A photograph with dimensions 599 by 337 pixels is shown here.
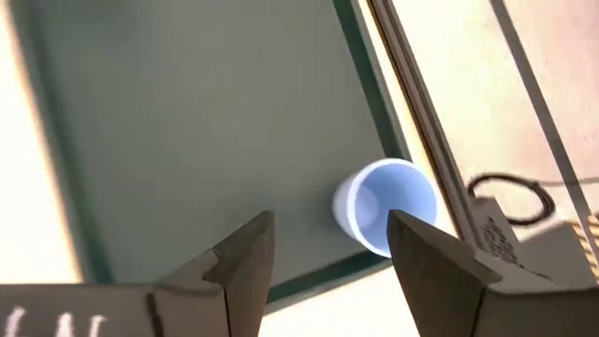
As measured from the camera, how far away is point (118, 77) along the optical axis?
31.5 centimetres

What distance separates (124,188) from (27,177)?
0.301 ft

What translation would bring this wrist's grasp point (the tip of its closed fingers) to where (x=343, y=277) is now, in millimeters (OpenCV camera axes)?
(33, 91, 203)

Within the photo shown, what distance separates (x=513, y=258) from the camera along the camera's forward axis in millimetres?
329

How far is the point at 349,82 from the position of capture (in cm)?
34.7

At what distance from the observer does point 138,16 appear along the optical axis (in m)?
0.32

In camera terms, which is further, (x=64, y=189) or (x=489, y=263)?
(x=64, y=189)

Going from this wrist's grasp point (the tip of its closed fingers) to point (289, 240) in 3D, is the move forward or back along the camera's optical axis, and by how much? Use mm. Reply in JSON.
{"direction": "forward", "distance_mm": 210}

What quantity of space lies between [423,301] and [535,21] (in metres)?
1.56

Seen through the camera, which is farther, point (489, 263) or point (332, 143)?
point (332, 143)

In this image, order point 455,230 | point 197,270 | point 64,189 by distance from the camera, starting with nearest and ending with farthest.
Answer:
point 197,270
point 64,189
point 455,230

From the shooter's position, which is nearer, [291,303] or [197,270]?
[197,270]

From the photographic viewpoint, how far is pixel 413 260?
86mm

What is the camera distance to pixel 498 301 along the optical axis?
5.4 cm

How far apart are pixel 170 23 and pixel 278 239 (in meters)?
0.26

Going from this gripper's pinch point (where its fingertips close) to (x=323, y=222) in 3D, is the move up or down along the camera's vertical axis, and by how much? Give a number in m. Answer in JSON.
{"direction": "down", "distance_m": 0.036}

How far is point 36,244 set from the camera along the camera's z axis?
289 mm

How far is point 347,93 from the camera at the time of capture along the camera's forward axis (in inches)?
13.60

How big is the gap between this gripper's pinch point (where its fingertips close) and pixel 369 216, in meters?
0.22

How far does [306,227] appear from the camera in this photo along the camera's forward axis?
1.060 feet

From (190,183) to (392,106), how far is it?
0.765 ft

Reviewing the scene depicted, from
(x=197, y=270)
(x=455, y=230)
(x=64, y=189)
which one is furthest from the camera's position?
(x=455, y=230)

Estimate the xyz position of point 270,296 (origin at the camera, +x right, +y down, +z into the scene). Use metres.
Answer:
(-0.030, 0.126, 0.305)

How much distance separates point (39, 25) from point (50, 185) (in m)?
0.16

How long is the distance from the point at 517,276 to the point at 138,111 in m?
0.34

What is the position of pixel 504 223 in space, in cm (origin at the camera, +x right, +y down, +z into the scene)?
(22.5, 5.8, 33.3)

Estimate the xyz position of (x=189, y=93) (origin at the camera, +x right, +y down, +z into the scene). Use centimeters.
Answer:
(-11.9, -8.3, 32.2)
